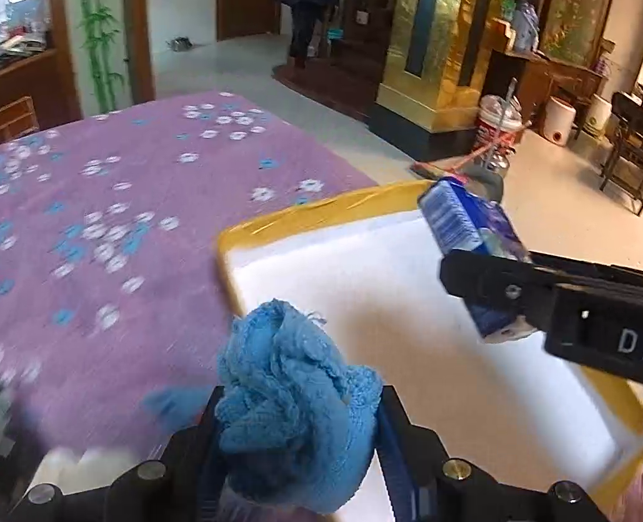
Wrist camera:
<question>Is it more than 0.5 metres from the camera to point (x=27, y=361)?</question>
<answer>No</answer>
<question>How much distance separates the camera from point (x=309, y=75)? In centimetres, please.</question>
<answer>It's about 289.3 centimetres away.</answer>
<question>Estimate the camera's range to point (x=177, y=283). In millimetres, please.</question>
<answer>I'd estimate 311 millimetres.</answer>
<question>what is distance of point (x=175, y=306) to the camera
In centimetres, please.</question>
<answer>About 29.3 centimetres from the camera.</answer>
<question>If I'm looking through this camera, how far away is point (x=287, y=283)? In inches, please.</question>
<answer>That's 12.5 inches.</answer>
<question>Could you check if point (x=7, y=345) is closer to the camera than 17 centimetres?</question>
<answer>No</answer>
